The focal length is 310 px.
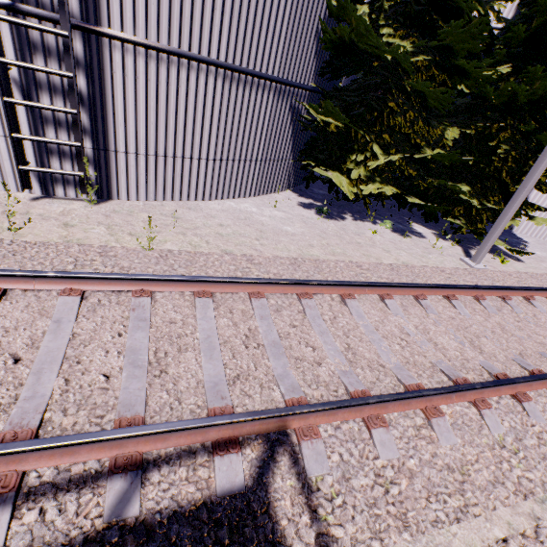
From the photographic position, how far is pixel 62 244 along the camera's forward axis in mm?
4752

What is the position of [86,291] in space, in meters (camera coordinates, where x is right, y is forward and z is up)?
(-2.32, 3.83, -0.24)

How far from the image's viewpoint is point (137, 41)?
5.27 m

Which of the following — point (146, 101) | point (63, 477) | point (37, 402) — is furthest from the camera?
point (146, 101)

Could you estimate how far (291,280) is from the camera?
15.4 feet

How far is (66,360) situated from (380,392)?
3348 mm

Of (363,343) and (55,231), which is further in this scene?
(55,231)

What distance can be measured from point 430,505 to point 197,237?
16.9 ft

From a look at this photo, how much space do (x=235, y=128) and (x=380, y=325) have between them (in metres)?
5.38

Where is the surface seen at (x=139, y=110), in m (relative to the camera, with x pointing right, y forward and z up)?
(-2.47, 5.84, 3.01)

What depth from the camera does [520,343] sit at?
202 inches

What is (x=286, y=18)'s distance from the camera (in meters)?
6.61

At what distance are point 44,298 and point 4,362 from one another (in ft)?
3.11

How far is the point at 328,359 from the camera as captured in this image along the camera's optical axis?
3.78 metres

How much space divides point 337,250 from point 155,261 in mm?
3937

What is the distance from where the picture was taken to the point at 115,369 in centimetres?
303

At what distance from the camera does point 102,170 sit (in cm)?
613

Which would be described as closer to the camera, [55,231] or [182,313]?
[182,313]

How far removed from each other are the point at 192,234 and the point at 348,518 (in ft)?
16.5

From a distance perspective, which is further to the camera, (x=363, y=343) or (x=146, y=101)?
(x=146, y=101)

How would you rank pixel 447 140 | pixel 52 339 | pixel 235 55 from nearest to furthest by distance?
pixel 52 339, pixel 235 55, pixel 447 140

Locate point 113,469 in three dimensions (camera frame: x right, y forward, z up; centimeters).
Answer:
(-117, 222, -144)

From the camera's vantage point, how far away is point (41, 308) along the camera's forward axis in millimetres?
3478
